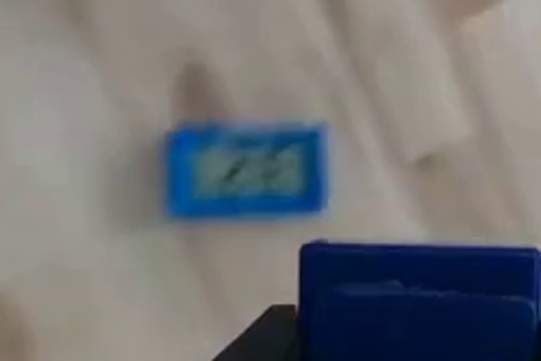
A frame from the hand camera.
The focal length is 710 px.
[request] Could you tell me how long the blue block at pixel (246, 172) is in the real world? No need to be exact.
[reply] I make the blue block at pixel (246, 172) about 6 cm.
[request] Find the true width of the blue block at pixel (246, 172). No need to be exact.
[reply] About 4 cm across.
[request] How far is the blue block at pixel (246, 172) from me, looking through this camera? No need to be exact.
[reply] 28 cm from the camera.
